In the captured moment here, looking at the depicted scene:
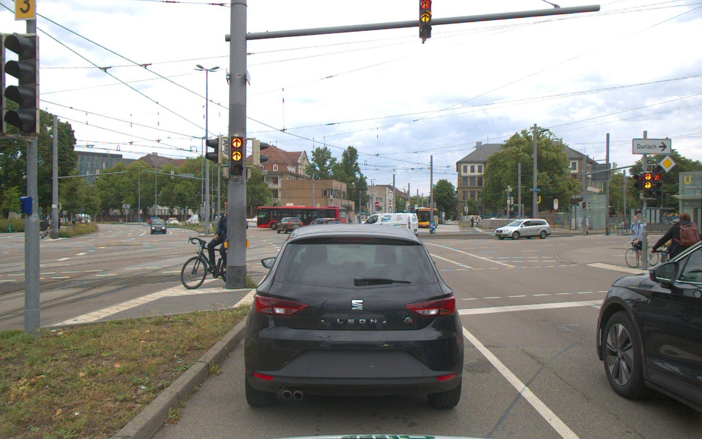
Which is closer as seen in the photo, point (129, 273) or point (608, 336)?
point (608, 336)

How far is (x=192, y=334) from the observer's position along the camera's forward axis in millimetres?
6934

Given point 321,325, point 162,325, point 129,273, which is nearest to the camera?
point 321,325

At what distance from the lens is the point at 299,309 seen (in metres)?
4.22

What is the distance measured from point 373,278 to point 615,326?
8.90 ft

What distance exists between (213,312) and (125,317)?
152cm

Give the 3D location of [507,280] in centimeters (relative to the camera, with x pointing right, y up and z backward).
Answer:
(406, -166, -1590)

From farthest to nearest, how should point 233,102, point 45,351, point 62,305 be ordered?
point 233,102, point 62,305, point 45,351

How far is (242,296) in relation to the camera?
11.6 meters

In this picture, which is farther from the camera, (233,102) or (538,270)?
(538,270)

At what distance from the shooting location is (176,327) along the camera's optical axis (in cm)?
768

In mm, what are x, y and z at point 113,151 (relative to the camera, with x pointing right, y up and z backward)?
(-14561, 3675, -35317)

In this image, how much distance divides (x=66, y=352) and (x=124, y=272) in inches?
468

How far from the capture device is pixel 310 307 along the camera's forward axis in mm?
4188

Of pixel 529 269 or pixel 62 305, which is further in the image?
pixel 529 269

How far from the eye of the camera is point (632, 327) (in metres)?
5.17

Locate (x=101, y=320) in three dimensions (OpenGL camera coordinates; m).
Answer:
(-3.91, -1.52, -9.01)

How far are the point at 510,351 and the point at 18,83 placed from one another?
640 cm

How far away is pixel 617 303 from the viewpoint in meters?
5.47

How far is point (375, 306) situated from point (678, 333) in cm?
234

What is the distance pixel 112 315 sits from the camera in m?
9.30

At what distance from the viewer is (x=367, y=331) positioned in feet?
13.5

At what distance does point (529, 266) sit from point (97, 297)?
14.6 m
